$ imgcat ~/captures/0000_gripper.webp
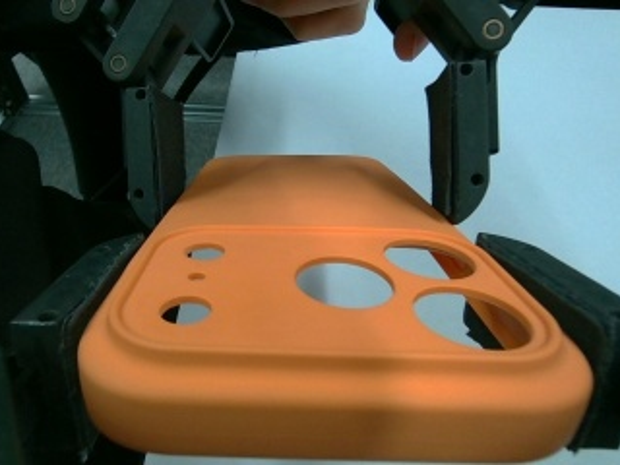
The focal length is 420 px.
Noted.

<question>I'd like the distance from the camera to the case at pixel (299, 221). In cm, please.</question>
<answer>9.5</answer>
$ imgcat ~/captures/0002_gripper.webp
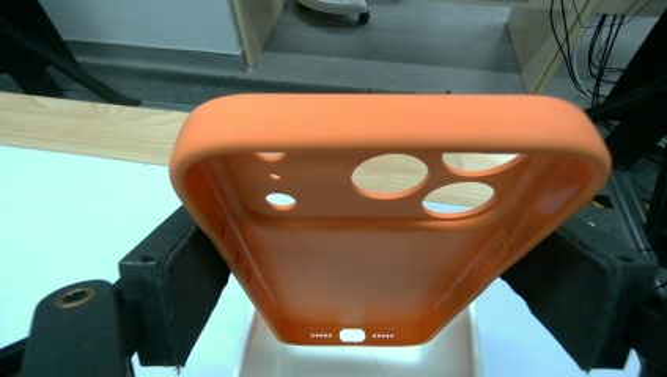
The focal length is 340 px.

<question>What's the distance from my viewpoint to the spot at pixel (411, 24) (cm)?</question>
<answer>167.1</answer>
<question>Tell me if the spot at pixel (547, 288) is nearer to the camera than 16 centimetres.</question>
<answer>Yes.</answer>
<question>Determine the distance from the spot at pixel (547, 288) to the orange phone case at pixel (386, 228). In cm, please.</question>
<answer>3.9</answer>
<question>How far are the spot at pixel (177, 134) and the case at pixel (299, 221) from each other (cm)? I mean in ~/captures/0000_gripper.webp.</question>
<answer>6.5</answer>
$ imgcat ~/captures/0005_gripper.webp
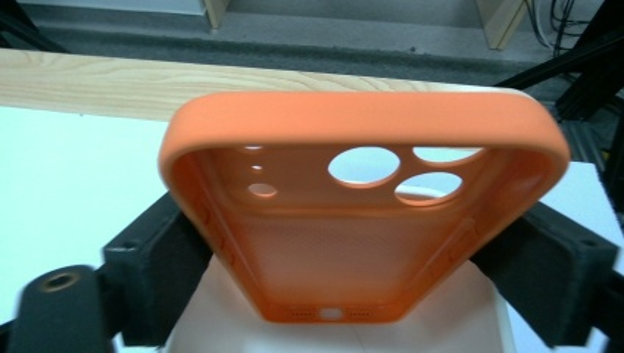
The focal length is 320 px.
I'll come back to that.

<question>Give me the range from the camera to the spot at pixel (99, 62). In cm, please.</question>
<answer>32.6</answer>
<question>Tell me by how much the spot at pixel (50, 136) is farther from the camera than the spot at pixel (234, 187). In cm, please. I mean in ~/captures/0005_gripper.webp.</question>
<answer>17.9</answer>
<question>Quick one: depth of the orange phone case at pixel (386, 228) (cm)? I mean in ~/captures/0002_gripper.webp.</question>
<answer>7.9</answer>
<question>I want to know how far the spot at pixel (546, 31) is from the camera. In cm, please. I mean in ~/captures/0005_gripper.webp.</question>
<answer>131.9</answer>
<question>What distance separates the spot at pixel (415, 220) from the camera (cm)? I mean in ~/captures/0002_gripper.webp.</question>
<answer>7.8</answer>
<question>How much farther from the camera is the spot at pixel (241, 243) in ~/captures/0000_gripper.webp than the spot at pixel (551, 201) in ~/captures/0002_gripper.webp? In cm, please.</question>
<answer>2.2</answer>
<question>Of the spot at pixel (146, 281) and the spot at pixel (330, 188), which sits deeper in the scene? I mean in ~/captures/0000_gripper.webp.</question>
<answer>spot at pixel (330, 188)</answer>
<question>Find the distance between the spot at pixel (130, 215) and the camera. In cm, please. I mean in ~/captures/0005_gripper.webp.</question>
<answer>21.3</answer>
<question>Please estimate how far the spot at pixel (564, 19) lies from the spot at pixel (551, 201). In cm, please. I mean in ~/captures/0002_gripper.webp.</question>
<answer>136.5</answer>
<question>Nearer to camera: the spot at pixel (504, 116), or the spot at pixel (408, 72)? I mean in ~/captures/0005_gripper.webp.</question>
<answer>spot at pixel (504, 116)</answer>
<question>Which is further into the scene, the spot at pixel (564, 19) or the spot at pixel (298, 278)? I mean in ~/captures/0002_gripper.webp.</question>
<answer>spot at pixel (564, 19)</answer>
